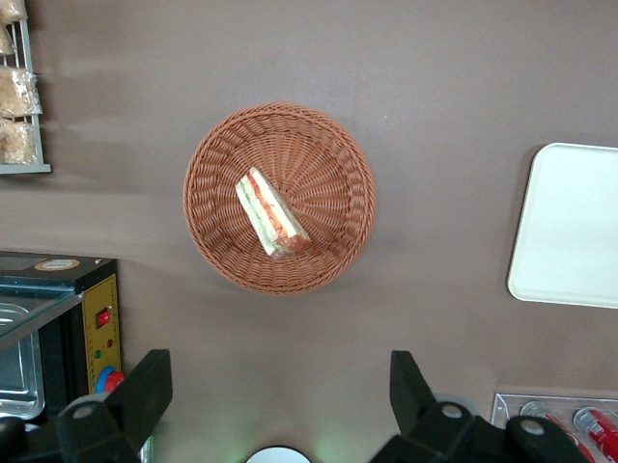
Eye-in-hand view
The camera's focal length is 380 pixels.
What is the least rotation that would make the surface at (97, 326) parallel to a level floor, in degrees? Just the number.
89
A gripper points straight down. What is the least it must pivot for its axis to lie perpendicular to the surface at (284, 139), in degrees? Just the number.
1
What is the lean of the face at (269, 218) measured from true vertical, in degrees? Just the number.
48
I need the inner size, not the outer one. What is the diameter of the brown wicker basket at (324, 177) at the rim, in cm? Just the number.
27.5
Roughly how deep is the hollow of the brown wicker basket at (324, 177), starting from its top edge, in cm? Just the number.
4.3
